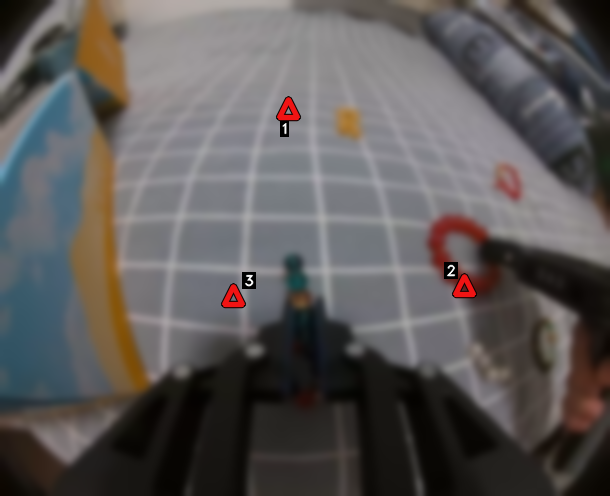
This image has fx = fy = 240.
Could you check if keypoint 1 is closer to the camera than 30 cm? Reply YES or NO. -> YES
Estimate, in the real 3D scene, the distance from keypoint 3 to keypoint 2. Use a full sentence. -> Measured in 3D, the distance from keypoint 3 to keypoint 2 is 16.1 cm.
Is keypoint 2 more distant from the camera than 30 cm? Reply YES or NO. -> NO
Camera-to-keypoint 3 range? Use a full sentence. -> Keypoint 3 sits 13.2 cm from the camera.
